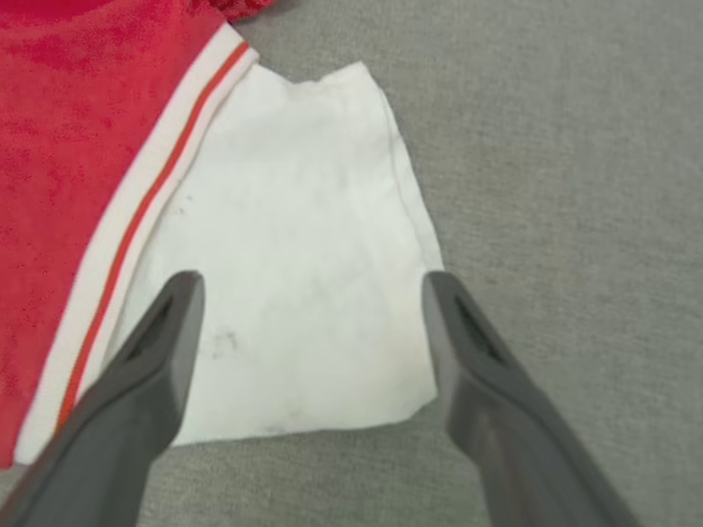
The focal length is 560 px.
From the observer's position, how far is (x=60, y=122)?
0.189m

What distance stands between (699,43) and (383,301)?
200 millimetres

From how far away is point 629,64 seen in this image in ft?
0.805

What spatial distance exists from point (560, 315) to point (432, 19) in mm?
136

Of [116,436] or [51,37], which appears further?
[51,37]

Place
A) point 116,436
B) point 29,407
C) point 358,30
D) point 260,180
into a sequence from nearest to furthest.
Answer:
1. point 116,436
2. point 29,407
3. point 260,180
4. point 358,30

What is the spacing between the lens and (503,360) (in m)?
0.086

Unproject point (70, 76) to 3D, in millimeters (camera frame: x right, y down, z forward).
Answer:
(-104, -70, 194)

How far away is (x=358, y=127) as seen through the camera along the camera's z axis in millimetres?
203

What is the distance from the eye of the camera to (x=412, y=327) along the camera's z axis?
183 mm

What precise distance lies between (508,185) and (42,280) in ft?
0.554

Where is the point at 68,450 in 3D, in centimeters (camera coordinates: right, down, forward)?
(-3.7, 2.5, 6.9)

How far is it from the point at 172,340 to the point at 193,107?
0.418ft

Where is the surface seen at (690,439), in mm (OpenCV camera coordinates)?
(111, 58, 188)

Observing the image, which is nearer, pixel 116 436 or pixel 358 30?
pixel 116 436

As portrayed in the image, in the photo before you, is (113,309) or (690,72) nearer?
(113,309)

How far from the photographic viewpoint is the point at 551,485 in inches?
2.69

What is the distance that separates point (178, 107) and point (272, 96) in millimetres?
34

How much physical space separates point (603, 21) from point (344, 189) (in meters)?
0.154

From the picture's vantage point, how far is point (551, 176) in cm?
21.6

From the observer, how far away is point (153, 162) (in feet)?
0.615

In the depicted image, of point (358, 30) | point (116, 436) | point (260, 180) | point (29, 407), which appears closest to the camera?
point (116, 436)

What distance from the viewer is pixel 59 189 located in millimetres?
183
